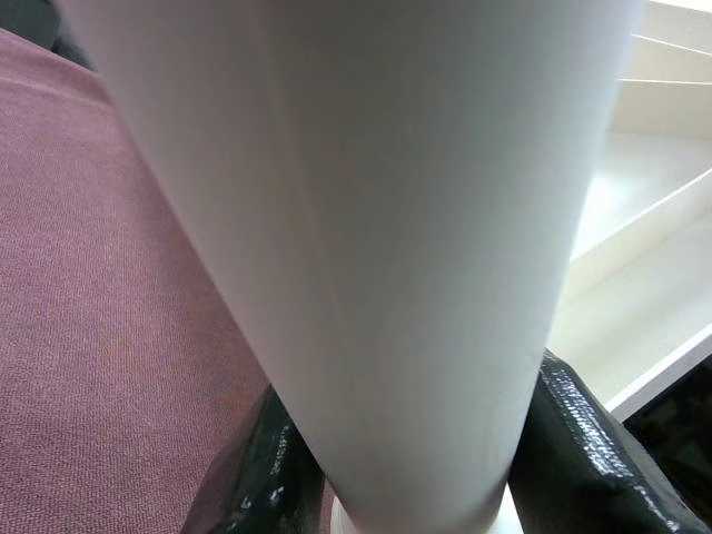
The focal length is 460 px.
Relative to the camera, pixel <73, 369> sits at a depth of 0.206 metres.
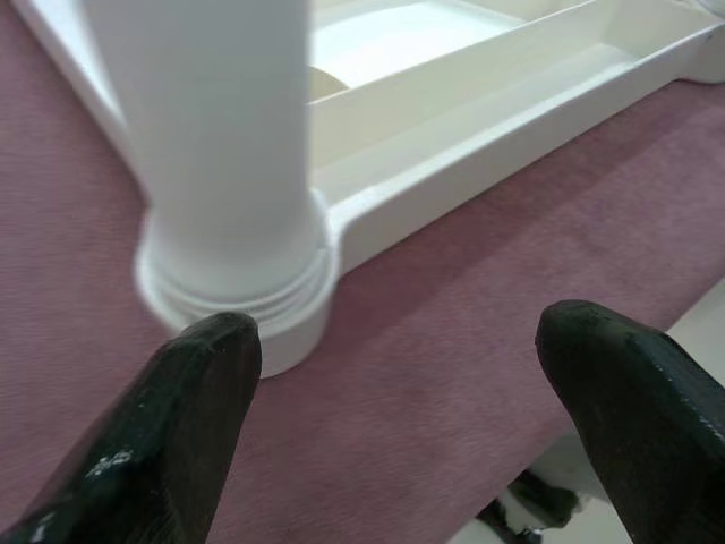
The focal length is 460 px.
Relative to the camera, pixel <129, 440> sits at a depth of 0.057 metres.
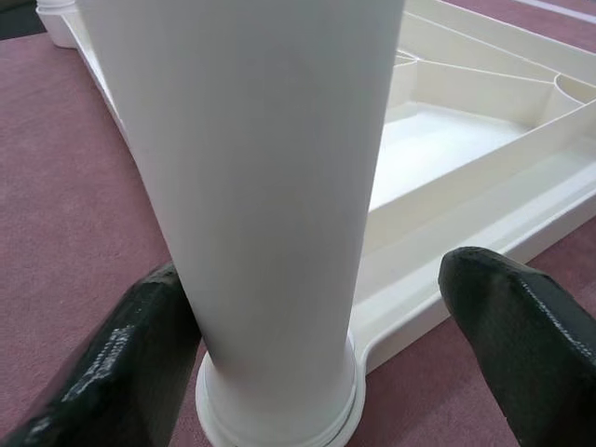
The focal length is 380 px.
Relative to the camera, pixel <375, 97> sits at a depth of 0.054 metres.
